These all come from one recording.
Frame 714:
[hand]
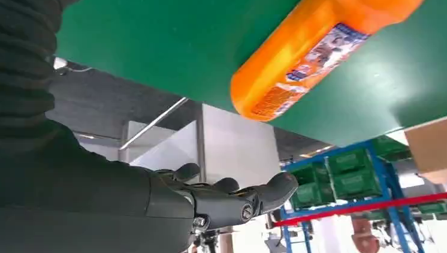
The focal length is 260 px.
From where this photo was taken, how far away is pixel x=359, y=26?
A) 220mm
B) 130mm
A
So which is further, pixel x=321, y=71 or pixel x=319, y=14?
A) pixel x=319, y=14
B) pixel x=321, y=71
B
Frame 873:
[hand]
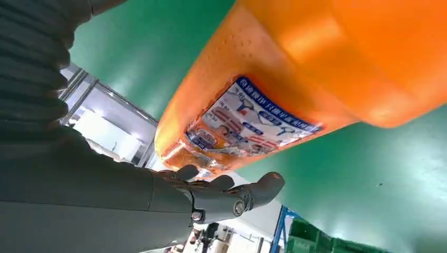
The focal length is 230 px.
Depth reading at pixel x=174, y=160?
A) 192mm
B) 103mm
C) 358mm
A
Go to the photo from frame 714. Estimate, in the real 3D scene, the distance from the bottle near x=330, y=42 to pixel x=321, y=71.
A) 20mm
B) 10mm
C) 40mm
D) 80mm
C
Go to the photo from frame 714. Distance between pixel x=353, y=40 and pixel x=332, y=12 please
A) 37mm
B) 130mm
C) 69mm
A
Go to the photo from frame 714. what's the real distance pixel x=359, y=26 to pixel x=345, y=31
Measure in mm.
11mm
